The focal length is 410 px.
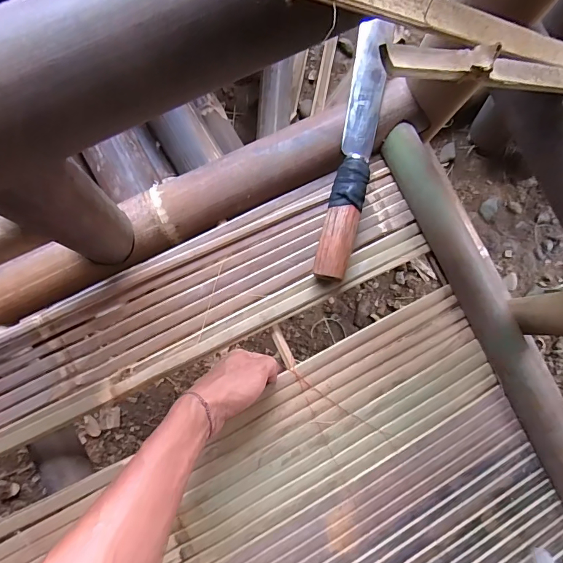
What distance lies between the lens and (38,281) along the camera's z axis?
430 millimetres

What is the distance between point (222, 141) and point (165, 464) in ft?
1.700

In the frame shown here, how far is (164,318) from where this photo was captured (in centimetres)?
44.6

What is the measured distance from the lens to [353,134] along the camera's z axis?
459mm

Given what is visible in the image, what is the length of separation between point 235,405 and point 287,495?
14.2cm

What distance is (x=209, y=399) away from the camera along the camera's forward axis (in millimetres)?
359

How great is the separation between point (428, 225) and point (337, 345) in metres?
0.179

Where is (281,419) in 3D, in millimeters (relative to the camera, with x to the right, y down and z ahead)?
(0, 151, 443)

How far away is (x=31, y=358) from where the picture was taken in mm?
422

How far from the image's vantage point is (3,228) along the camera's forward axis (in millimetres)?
305

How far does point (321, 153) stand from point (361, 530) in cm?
41.6

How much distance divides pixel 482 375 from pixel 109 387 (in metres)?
0.416

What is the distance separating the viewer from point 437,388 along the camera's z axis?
466mm

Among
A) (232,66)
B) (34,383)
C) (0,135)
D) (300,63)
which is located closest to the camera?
(0,135)

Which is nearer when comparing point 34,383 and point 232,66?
point 232,66

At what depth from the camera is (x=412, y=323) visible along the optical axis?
47.1cm

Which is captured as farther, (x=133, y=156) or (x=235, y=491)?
(x=133, y=156)

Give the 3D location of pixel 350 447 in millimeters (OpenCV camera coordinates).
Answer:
(75, 182, 444)

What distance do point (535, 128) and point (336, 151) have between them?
192mm

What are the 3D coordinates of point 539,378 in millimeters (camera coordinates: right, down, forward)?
(292, 110, 460)

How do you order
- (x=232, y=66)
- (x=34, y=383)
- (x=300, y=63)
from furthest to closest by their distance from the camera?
(x=300, y=63) → (x=34, y=383) → (x=232, y=66)

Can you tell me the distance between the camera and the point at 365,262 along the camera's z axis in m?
0.475

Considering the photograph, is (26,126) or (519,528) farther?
(519,528)
